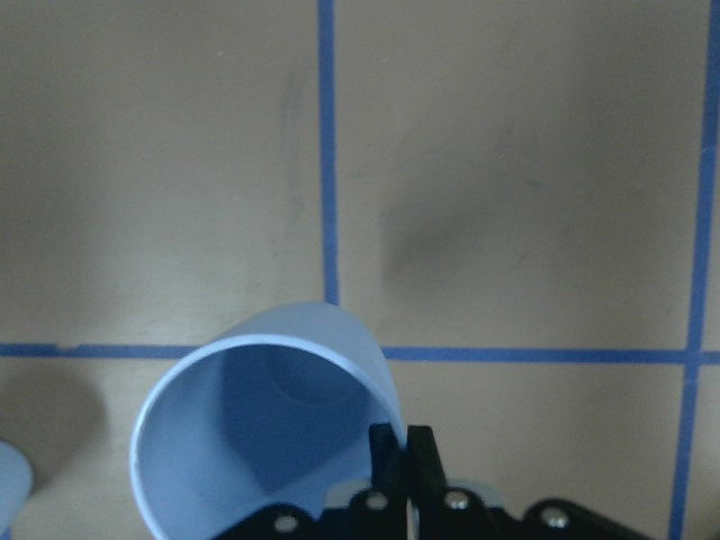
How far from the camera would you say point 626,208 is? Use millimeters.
approx. 329 millimeters
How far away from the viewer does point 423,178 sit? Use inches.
approx. 13.0 inches
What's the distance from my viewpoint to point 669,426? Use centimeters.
approx. 35.0 centimeters
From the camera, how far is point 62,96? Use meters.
approx. 0.330 meters
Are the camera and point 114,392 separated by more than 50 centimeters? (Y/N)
N
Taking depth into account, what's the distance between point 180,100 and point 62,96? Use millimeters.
approx. 76 millimeters
